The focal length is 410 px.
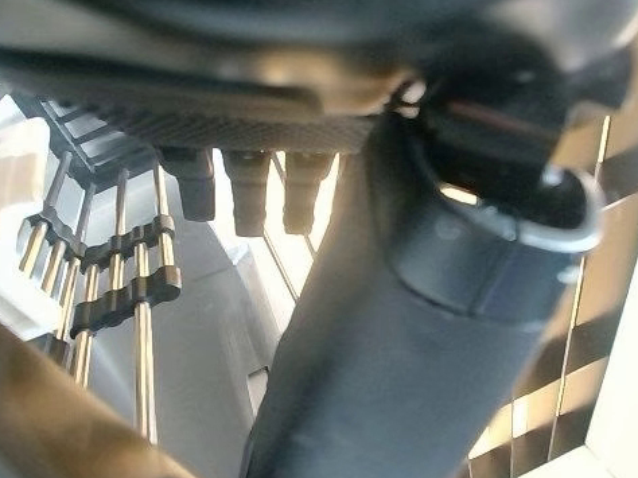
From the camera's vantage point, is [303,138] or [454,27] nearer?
[454,27]

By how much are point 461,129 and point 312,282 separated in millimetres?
28

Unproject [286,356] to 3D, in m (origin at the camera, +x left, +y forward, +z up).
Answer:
(0.005, 0.064, -0.019)

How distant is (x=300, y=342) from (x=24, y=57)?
5.1cm

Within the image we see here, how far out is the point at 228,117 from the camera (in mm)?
61

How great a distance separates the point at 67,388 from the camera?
6.2 cm

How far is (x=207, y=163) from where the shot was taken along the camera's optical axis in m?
0.125

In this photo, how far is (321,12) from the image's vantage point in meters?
0.045

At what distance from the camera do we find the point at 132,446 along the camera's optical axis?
73 millimetres

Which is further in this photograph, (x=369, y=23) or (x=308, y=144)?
(x=308, y=144)

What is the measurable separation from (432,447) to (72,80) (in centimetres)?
7.0

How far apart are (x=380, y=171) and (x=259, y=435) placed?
0.052 meters

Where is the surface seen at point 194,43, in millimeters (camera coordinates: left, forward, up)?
(14, 47, 22)

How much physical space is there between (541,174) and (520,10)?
0.018m

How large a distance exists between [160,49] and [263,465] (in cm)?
6.5

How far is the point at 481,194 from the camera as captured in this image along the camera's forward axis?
0.052 meters

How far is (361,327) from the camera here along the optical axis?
5.1 centimetres

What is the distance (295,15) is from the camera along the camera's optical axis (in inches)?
1.79

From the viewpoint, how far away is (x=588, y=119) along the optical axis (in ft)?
0.173

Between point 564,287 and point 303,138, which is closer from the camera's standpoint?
point 564,287

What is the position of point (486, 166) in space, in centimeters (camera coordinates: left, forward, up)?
(-2.0, 5.1, 0.9)
